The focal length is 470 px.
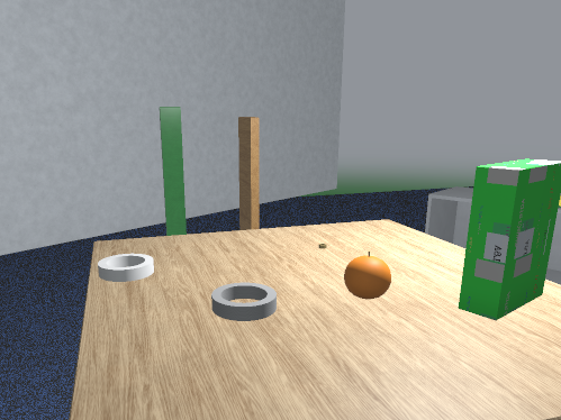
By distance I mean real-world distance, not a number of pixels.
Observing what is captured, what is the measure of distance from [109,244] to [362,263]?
25.52 inches

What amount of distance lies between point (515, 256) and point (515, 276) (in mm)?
37

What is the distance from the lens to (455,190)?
2171 millimetres

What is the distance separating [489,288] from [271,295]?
1.084 feet

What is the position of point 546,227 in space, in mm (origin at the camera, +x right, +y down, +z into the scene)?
(424, 31, 790)

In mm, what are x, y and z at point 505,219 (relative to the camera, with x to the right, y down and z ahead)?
(320, 17, 702)

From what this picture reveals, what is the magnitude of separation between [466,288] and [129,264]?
2.086 feet

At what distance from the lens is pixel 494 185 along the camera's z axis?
0.71 meters

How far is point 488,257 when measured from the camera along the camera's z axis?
2.380 feet

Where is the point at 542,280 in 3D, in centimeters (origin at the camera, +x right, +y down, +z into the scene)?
(43.9, 12.2, 82.2)

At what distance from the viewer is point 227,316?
0.71 m

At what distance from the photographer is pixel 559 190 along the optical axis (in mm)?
794

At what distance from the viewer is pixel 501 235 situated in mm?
708

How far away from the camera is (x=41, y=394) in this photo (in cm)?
157.1

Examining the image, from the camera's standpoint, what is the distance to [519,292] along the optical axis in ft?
2.52

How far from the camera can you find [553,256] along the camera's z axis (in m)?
2.05
